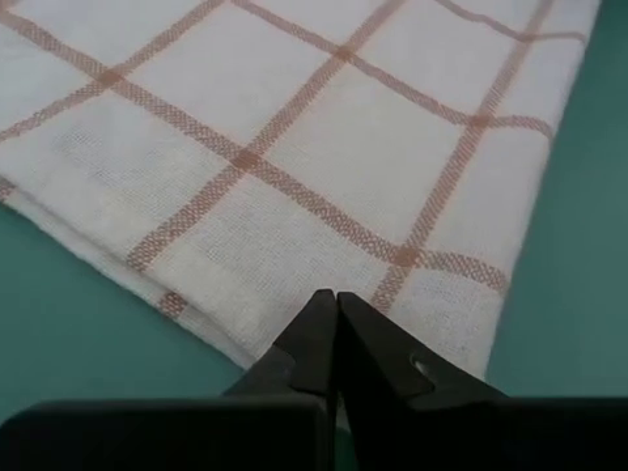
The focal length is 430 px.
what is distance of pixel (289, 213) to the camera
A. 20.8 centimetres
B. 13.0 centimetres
B
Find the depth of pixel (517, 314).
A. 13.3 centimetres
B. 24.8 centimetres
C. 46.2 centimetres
A
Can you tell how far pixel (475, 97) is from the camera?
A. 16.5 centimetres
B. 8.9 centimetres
A
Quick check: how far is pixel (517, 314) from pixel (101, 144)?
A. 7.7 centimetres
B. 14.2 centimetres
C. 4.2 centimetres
B
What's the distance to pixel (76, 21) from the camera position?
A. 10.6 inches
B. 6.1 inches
B
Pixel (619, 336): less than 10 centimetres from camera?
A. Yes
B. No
B
